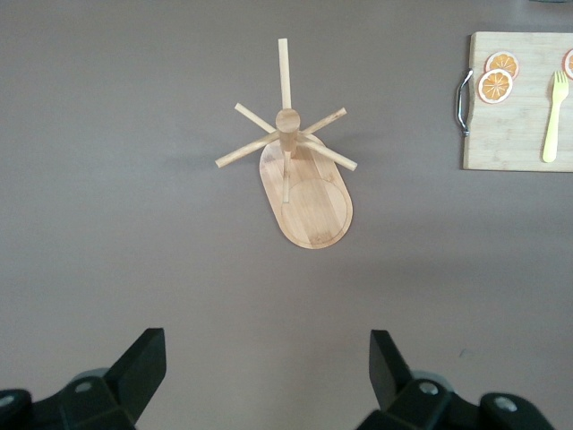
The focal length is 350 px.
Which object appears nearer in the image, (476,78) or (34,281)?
(476,78)

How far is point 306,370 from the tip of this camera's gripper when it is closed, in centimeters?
55.6

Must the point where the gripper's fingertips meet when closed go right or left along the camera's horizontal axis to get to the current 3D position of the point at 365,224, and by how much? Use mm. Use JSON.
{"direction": "right", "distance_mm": 152}

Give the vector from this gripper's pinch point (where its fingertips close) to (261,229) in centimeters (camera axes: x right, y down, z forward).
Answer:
(-4.0, -4.2, 48.0)

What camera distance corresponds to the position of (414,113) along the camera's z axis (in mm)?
627

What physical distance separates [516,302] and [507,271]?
2.47 inches

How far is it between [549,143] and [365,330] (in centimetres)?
47.1

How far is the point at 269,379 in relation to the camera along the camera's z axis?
0.670 meters

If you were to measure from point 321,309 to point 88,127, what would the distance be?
54.5 cm

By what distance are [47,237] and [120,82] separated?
31.7cm

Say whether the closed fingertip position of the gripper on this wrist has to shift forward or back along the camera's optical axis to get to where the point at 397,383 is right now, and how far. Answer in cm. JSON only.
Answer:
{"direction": "back", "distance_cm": 5.0}

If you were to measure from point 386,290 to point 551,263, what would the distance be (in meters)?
0.317

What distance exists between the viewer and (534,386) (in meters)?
0.672

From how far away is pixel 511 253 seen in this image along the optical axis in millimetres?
650

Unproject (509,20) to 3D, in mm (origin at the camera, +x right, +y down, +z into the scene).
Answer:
(393, -354, 613)

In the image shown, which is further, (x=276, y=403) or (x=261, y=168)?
(x=276, y=403)

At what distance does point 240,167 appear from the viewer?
0.635 m

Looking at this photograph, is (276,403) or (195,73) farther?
(276,403)

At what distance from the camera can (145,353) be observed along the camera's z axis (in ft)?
0.432

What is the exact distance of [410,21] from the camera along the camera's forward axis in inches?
24.15

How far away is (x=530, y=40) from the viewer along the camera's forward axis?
1.974ft

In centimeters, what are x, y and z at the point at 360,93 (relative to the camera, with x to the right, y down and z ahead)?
(12.8, -22.6, 62.4)

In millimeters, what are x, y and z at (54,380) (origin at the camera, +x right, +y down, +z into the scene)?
(-456, 313, 667)

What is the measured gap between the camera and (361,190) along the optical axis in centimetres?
63.8

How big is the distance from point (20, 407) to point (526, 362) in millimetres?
815
